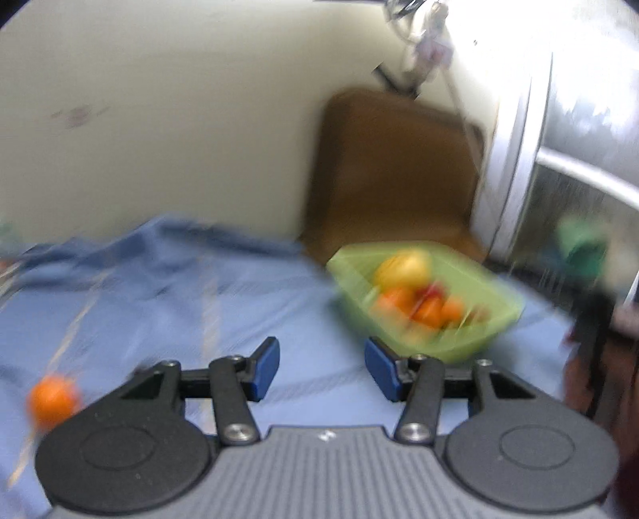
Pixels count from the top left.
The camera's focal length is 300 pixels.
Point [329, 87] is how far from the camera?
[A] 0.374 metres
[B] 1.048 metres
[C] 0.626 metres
A
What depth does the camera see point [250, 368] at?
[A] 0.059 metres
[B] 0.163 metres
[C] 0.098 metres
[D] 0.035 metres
C
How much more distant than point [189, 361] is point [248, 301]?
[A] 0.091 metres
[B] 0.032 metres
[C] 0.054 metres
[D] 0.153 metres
A
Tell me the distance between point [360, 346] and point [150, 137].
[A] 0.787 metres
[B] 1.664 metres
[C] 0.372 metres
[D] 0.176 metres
C
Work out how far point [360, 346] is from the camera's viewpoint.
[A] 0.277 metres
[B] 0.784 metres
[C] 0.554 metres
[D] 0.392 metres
A
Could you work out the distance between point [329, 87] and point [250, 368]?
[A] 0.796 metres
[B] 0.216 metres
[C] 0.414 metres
C
